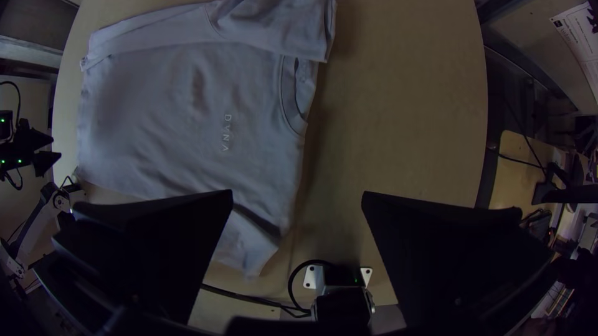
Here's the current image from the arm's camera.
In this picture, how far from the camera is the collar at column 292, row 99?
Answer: Close to 29.6 cm.
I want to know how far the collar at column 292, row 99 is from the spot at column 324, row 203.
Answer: ~15.9 cm
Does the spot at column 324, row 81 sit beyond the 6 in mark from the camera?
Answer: Yep
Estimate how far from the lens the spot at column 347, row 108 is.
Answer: Looks like 30.2 cm.
